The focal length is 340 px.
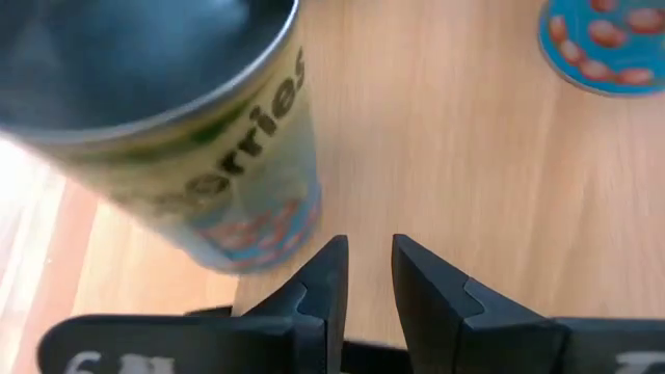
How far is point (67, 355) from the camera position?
36 mm

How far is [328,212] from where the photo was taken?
0.144 m

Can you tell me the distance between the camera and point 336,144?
15.3 cm

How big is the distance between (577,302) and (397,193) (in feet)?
0.256

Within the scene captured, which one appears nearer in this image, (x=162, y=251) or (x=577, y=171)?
(x=577, y=171)

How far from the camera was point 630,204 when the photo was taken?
13.0cm

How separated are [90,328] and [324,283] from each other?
43mm

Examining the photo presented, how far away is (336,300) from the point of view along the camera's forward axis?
6.9 centimetres

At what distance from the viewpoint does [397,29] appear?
166 mm

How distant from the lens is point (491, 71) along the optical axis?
0.154 m

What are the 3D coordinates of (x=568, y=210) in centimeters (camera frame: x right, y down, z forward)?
(9.4, 0.8, 13.4)

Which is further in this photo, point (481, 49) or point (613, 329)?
point (481, 49)

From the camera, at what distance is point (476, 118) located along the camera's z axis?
0.149 m

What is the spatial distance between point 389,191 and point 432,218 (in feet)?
0.070

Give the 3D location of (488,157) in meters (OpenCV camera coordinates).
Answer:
(0.066, -0.014, 0.144)

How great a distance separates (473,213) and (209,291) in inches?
10.12
